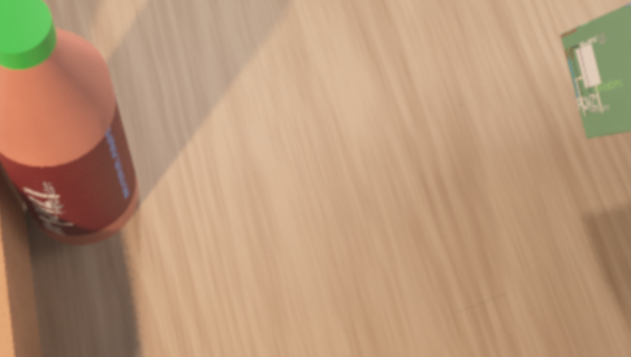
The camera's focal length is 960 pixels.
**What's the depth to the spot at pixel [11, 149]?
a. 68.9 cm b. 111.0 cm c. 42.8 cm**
c

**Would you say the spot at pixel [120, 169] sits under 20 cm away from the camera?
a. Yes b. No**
b

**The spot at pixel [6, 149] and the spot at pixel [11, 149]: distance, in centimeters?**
0.4 cm.

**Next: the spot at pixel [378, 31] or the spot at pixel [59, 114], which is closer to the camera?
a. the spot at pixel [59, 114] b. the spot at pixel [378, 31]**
a

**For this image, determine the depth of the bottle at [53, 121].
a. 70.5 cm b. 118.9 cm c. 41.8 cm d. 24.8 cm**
c

